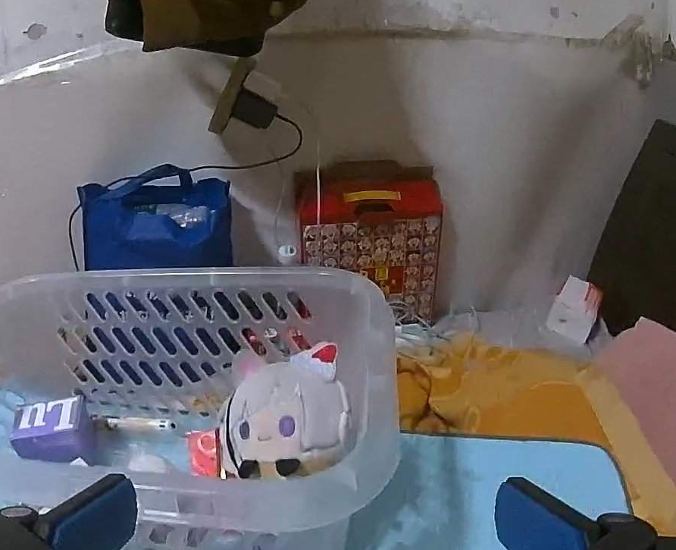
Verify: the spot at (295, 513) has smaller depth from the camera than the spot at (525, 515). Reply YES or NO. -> NO
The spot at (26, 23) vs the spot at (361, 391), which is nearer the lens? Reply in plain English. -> Going with the spot at (361, 391).
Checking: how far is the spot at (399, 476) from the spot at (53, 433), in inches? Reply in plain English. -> 9.5 in
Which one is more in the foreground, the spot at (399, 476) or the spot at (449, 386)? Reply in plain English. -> It's the spot at (399, 476).
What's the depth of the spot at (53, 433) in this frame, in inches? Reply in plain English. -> The depth is 13.4 in.
